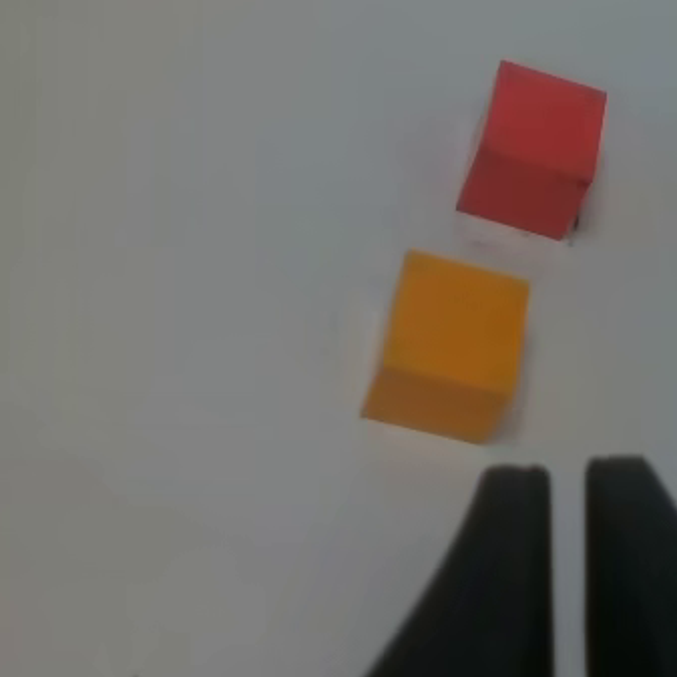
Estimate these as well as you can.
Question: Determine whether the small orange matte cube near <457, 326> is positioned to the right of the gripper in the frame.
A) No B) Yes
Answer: A)

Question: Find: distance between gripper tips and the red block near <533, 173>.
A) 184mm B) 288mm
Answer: B)

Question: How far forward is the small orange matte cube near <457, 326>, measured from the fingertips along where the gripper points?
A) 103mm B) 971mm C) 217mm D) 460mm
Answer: C)

